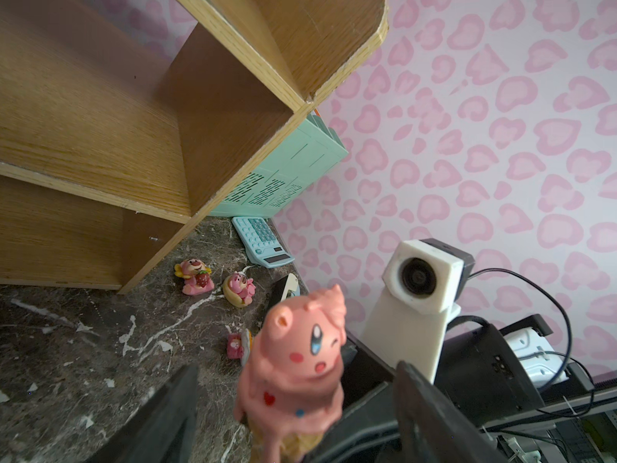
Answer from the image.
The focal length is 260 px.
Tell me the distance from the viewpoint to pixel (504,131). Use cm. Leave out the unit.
58.6
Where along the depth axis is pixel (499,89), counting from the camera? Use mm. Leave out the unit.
583
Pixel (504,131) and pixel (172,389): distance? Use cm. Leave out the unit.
73.6
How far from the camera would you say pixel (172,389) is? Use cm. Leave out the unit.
7.7
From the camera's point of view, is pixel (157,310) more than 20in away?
no
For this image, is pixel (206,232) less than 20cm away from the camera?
no
